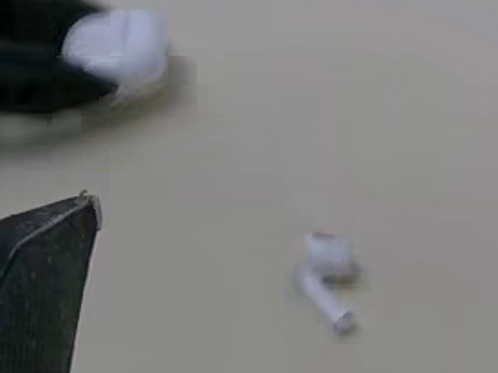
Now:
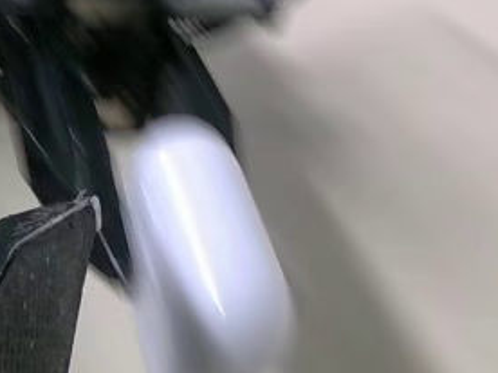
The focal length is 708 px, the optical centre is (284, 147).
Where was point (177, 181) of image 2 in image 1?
moved
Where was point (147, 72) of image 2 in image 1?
moved
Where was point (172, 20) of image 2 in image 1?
moved
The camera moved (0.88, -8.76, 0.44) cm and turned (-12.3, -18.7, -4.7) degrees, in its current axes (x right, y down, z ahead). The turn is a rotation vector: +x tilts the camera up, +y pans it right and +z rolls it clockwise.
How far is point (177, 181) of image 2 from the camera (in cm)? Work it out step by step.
In image 1: it moved, so can't triangulate
Depth by eye ≈ 12.3 cm
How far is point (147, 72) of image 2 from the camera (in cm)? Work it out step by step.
In image 1: it moved, so can't triangulate
Depth by eye ≈ 19.3 cm
